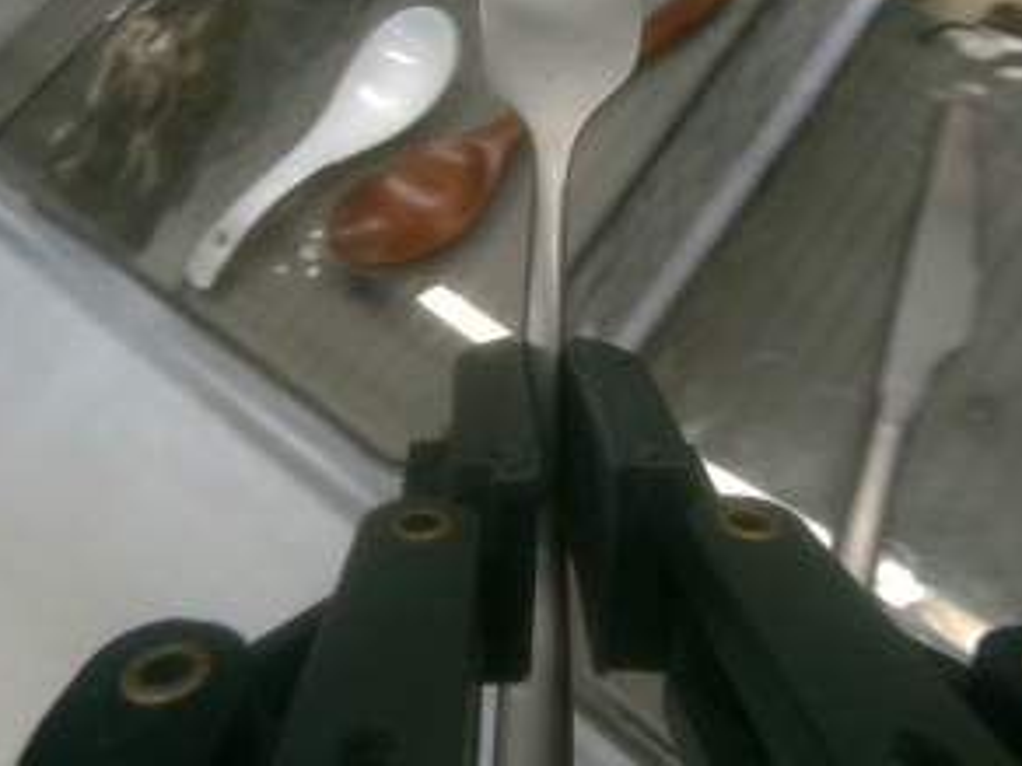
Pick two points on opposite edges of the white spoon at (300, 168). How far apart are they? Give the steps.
Physical size ≈ 13.6 cm
Opposite edges: (189, 280), (449, 20)
Size in pixels = √((449 - 189)² + (280 - 20)²) = 368 px
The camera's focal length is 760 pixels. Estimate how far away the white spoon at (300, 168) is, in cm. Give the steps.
Depth = focal length · physical size / size in pixels = 760 · 13.6 / 368 = 28.1 cm
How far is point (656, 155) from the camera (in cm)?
27.4
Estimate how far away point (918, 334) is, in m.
0.23
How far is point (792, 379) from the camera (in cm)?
23.5
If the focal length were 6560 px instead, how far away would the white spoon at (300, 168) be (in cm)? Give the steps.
Depth = focal length · physical size / size in pixels = 6560 · 13.6 / 368 = 242.4 cm
